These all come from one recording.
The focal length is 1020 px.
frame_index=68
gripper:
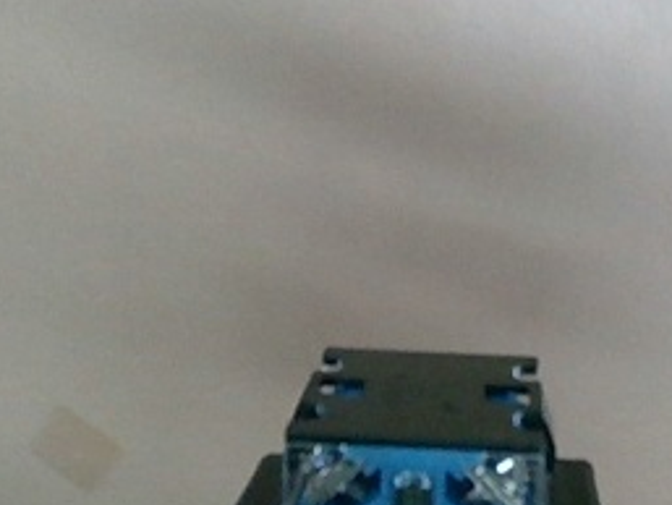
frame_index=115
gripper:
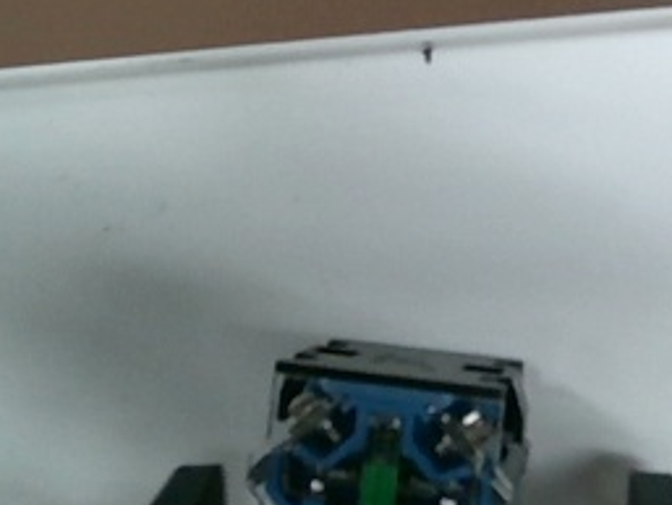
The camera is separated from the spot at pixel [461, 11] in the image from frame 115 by 371 mm.
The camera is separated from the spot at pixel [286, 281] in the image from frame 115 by 179 mm.
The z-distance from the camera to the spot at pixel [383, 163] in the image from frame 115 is 169 mm.
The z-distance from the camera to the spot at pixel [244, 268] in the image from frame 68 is 380 mm.
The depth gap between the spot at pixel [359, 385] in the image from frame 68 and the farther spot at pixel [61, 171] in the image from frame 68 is 223 mm.
